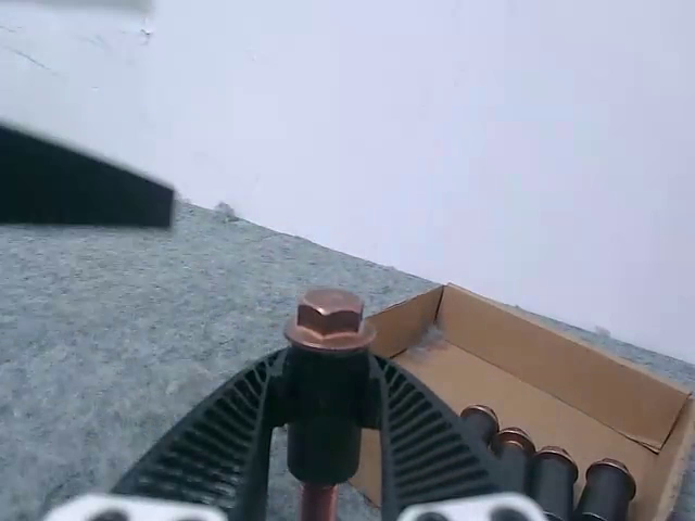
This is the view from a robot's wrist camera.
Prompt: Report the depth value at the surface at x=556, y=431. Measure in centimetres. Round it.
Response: The surface at x=556, y=431 lies at roughly 28 cm from the camera.

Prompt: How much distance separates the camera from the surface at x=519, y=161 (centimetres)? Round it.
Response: Measured from the camera, the surface at x=519, y=161 is 42 cm away.

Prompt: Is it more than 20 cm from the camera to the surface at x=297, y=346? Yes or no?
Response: No

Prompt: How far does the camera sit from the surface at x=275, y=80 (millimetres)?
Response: Seen from the camera, the surface at x=275, y=80 lies at a depth of 506 mm.

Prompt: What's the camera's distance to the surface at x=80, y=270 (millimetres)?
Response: The camera is separated from the surface at x=80, y=270 by 382 mm.

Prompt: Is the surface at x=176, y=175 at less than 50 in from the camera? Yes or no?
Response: Yes

